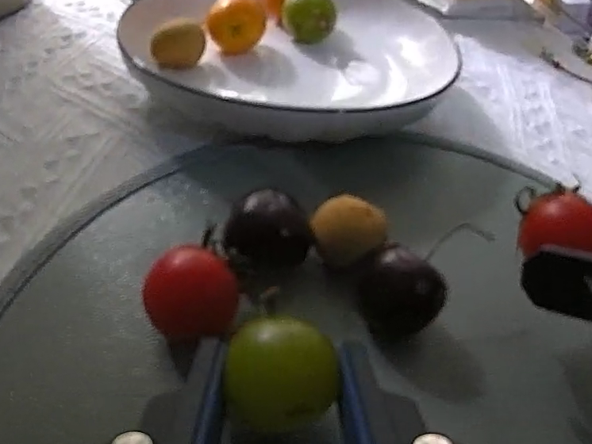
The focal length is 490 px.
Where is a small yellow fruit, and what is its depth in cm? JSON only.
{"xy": [178, 42], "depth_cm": 22.3}
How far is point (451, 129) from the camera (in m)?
0.24
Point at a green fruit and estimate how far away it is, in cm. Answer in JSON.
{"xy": [310, 13], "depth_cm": 24.8}
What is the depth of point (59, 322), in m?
0.14
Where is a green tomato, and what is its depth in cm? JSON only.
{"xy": [278, 373], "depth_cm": 10.7}
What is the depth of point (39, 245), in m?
0.16
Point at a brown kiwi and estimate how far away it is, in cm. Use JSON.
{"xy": [349, 228], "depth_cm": 15.5}
